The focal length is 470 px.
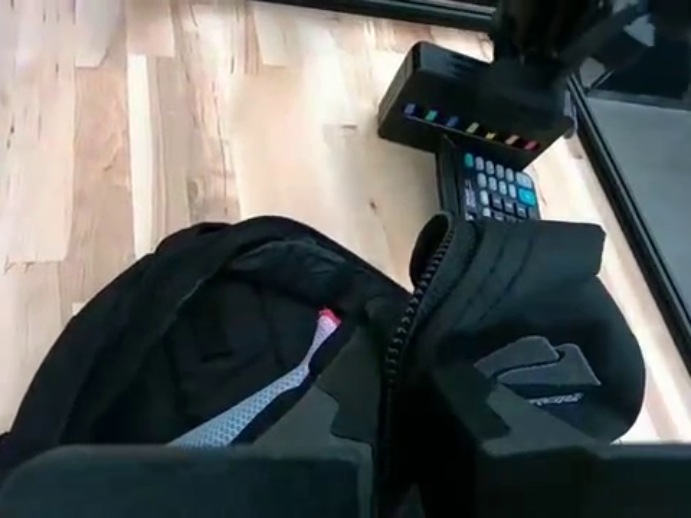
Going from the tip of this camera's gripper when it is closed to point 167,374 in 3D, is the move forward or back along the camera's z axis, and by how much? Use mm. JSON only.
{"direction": "forward", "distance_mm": 221}

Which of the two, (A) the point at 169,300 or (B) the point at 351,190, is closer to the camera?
(A) the point at 169,300

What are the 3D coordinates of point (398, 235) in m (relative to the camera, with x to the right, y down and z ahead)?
(0.051, -0.023, 0.456)

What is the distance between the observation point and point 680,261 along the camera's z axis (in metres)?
2.015

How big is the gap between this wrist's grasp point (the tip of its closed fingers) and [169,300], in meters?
0.258

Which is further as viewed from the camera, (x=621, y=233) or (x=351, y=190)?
(x=621, y=233)

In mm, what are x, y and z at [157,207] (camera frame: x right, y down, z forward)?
(-156, -42, 386)

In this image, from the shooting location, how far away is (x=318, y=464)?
0.114ft

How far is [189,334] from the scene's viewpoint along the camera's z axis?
13.59 inches

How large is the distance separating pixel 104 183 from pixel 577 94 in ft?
1.954

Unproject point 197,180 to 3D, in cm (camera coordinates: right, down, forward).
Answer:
(-12.9, -6.8, 40.8)

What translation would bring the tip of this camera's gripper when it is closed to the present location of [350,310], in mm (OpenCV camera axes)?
(-5, 23, 279)

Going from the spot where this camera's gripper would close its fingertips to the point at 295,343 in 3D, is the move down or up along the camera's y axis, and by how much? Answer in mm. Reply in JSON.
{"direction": "down", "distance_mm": 47}

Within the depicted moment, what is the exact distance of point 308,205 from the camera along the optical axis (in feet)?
1.432

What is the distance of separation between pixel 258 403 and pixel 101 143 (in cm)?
25.5

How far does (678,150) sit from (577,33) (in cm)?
255.2

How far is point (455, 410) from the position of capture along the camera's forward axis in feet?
0.218

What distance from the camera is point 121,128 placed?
405mm

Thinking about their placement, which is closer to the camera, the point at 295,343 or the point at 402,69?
the point at 295,343

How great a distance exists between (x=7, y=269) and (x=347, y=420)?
361 millimetres

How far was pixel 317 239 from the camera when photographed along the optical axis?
384 millimetres

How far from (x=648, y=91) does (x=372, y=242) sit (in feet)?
8.565

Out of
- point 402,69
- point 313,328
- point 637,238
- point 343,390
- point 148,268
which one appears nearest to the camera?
point 343,390

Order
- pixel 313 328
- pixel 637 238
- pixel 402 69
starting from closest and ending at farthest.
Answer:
pixel 313 328 → pixel 402 69 → pixel 637 238

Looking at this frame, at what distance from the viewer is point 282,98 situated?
47.7 centimetres

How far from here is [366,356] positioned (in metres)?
0.087

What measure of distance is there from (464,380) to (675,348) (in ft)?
1.848
